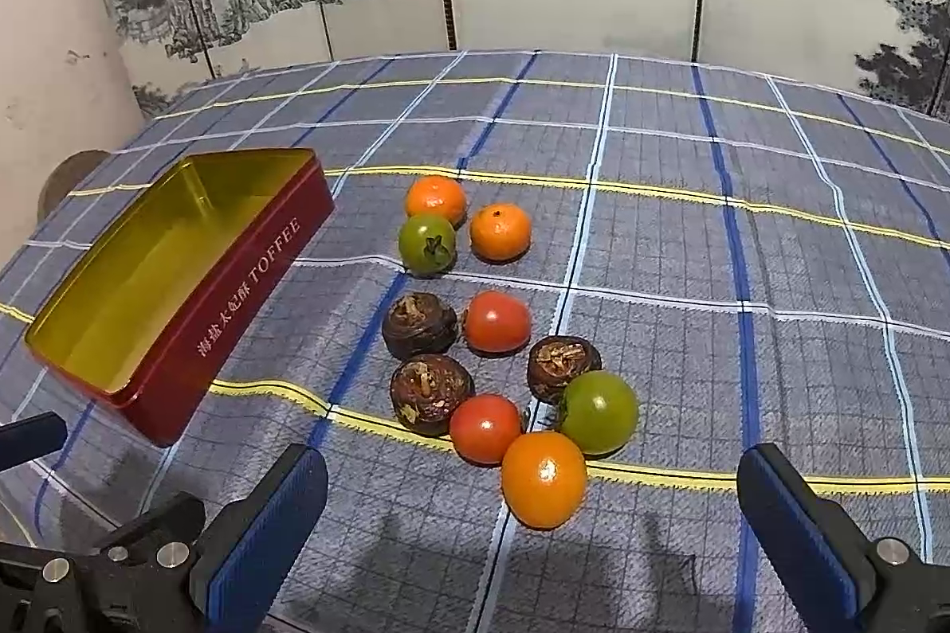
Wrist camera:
Q1. When handing tools across in bottom-to-top image order, which of the orange tomato at x=502, y=227 or the green tomato at x=599, y=406 passes over last?
A1. the orange tomato

Q2. If the image were displayed upside down on a monitor, which of the orange fruit at x=542, y=467 or the orange tomato at x=502, y=227 would a viewer see further down the screen?
A2. the orange tomato

Q3. Moving the orange tomato at x=502, y=227 and the orange fruit at x=542, y=467 only sideways so that one eclipses the other as seen from the camera, which gets eclipsed, the orange fruit at x=542, y=467 or the orange tomato at x=502, y=227?
A3. the orange tomato

